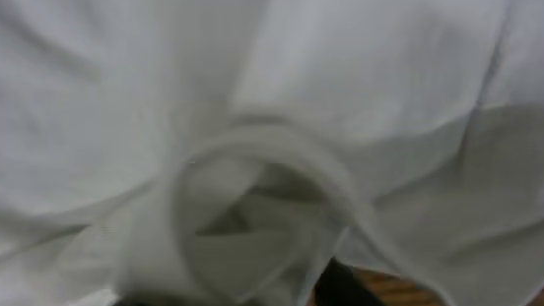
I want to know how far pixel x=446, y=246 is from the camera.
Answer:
~3.7 in.
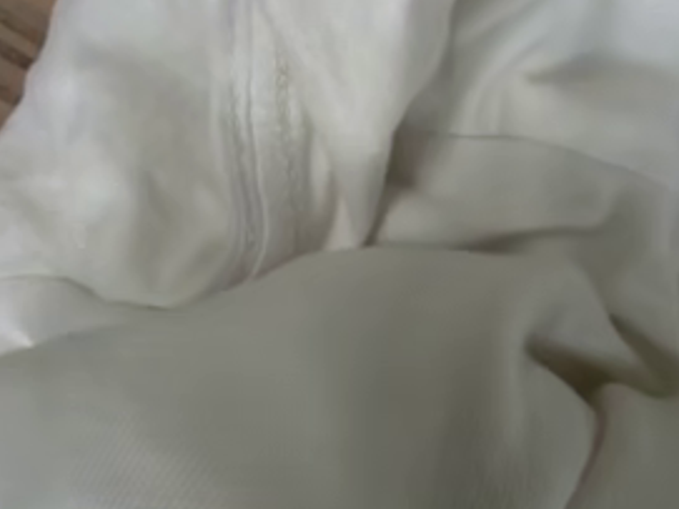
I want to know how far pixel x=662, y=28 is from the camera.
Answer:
~5.4 in.
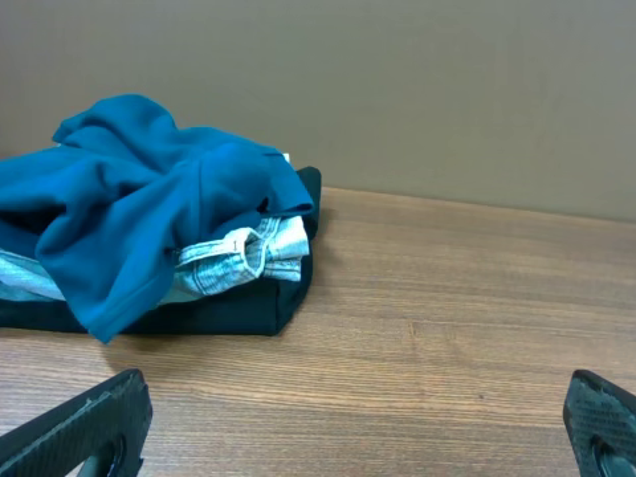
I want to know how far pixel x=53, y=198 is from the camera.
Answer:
~11.3 in.
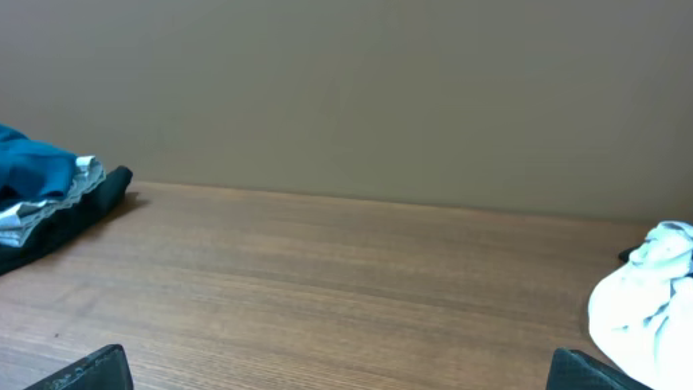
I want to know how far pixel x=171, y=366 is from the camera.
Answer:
~13.8 in.
